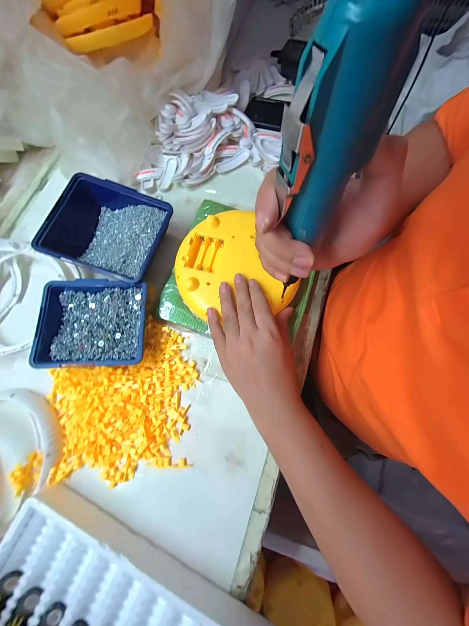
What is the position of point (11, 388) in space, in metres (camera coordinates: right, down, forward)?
(-0.340, 0.115, 0.335)

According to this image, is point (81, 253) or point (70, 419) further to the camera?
point (81, 253)

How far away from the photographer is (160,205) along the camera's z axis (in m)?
0.348

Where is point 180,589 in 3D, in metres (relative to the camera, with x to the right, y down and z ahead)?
(-0.058, 0.296, 0.235)

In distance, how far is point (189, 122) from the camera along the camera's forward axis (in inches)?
16.02

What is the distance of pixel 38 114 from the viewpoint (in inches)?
16.09

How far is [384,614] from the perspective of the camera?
0.168 m

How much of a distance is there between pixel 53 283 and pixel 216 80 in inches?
19.42

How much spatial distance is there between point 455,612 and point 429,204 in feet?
1.081

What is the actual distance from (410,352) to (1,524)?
1.692ft

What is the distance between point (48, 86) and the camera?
335mm

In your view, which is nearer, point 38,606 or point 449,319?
point 449,319

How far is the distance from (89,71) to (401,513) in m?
1.042

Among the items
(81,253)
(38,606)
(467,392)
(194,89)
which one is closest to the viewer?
(467,392)

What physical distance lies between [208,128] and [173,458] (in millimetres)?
542

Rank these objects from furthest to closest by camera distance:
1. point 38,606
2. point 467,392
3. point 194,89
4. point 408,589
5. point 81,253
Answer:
point 194,89 > point 81,253 > point 38,606 > point 408,589 > point 467,392

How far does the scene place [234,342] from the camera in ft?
0.834

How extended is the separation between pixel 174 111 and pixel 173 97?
0.027 m

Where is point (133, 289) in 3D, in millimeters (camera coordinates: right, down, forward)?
(-150, -34, 325)

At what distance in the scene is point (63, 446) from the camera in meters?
0.306

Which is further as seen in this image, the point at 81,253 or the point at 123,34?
the point at 123,34

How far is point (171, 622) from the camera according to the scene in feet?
0.777

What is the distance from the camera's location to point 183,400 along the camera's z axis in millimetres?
315
